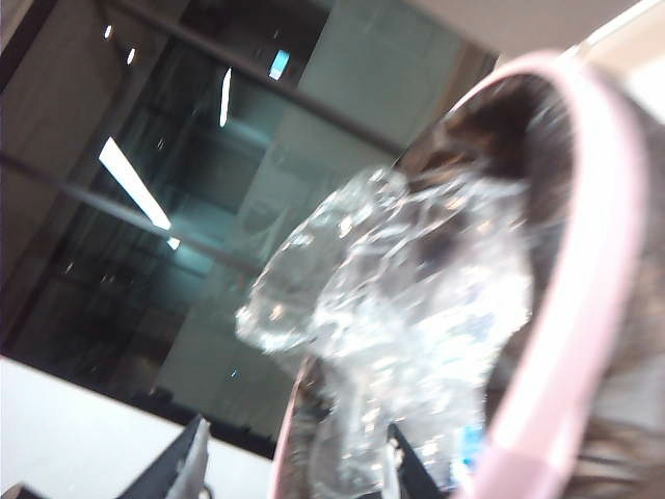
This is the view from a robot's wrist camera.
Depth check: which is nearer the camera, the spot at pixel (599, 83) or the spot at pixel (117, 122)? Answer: That would be the spot at pixel (599, 83).
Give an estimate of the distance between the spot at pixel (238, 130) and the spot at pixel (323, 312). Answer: It's about 310.7 centimetres.
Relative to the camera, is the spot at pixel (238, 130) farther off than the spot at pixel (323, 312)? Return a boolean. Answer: true
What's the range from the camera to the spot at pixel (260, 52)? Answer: Approximately 311.5 centimetres.
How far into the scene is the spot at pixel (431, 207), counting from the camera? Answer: Looks like 23.9 centimetres.
